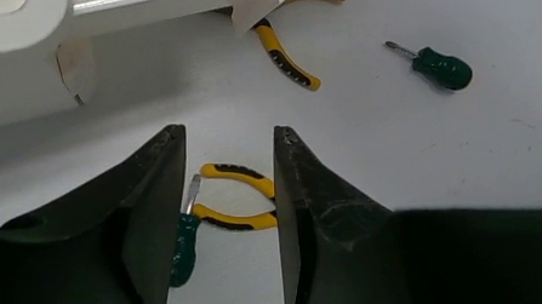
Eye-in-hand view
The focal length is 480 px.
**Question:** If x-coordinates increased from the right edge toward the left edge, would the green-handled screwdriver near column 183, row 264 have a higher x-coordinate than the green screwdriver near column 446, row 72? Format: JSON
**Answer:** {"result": "yes"}

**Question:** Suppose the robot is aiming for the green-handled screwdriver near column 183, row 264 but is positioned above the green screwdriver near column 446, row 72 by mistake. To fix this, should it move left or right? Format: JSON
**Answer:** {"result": "left"}

